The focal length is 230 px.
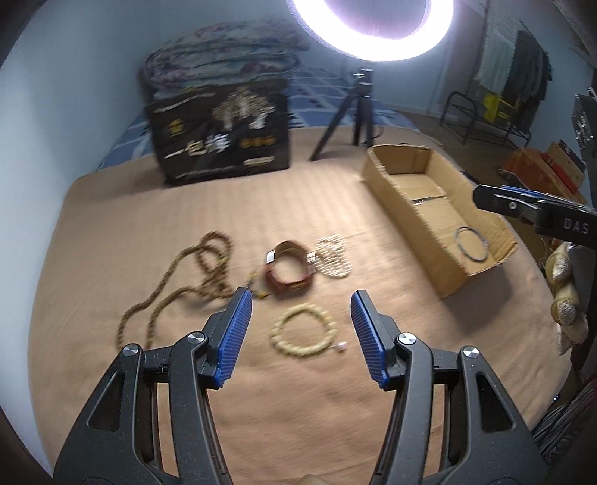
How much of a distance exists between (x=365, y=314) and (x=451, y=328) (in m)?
0.221

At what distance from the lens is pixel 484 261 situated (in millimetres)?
279

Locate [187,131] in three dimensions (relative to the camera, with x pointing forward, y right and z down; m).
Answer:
(0.315, -0.182, -0.169)

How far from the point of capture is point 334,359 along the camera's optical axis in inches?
8.10

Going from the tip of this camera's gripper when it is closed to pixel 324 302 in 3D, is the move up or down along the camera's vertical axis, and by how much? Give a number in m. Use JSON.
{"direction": "down", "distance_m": 0.040}

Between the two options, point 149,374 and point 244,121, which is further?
point 244,121

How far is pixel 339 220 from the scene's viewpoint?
0.327m

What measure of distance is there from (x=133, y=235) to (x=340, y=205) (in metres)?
0.327

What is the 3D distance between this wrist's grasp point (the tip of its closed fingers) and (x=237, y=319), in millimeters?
45

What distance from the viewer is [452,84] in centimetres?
147.4

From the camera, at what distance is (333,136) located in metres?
0.497

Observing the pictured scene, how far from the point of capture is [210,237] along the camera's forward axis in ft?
0.961

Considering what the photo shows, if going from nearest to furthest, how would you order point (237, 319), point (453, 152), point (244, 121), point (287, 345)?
point (237, 319) → point (287, 345) → point (244, 121) → point (453, 152)

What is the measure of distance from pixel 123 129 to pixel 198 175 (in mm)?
594

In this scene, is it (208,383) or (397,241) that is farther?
(397,241)

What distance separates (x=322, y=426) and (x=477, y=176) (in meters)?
1.569

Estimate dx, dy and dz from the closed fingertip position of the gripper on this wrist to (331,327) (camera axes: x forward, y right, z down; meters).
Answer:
(0.095, 0.034, 0.062)

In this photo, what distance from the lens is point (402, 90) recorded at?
5.055 feet

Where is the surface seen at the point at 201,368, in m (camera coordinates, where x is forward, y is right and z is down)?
(0.065, -0.034, 0.046)

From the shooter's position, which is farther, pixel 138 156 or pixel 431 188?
pixel 138 156

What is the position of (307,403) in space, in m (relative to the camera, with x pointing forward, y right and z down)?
(0.176, 0.008, 0.161)

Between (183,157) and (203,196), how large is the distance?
0.082 meters

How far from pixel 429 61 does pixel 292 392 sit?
7.527 feet

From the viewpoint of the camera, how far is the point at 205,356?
71mm

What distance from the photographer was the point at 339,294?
0.254 metres

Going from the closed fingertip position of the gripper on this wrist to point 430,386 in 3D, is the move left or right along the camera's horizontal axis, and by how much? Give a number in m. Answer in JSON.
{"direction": "right", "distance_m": 0.040}

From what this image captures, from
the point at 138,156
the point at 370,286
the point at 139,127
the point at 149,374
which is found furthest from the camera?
the point at 139,127
